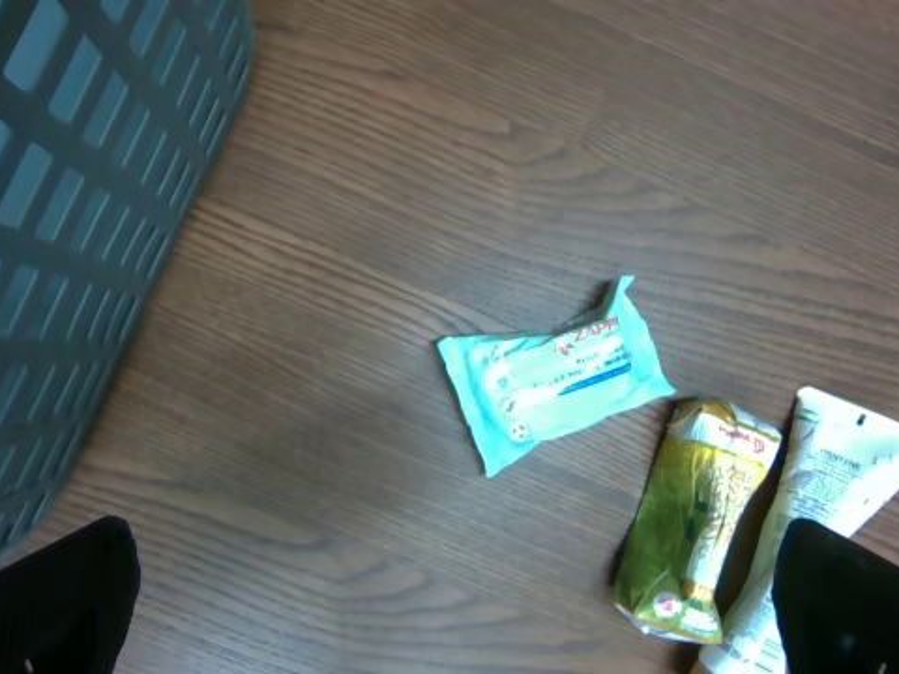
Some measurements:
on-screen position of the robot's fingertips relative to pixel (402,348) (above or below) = below
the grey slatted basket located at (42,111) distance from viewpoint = 178 millimeters
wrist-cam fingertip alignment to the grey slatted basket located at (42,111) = left: 119 millimeters, up: 55 millimeters
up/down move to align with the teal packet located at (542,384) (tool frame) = down: 104 millimeters
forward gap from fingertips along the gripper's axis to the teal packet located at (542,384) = 231 millimeters
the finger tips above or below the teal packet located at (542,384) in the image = below
